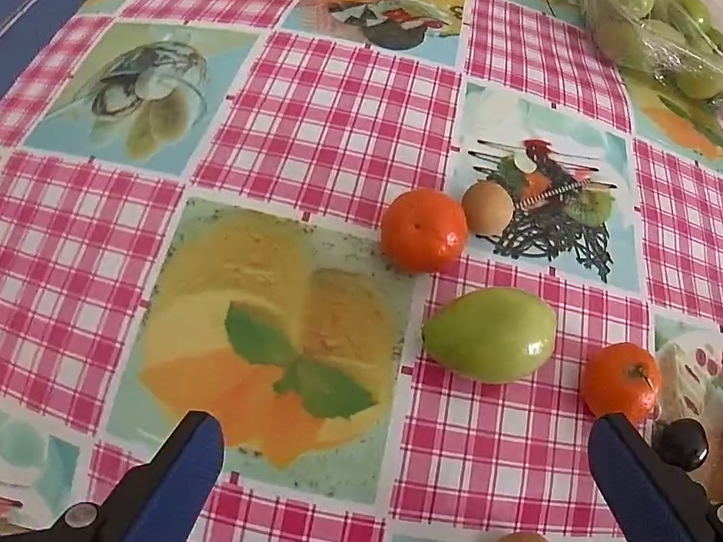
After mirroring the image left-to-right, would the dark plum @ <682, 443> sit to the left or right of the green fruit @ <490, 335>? left
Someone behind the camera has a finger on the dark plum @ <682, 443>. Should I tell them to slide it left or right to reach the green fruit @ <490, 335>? left
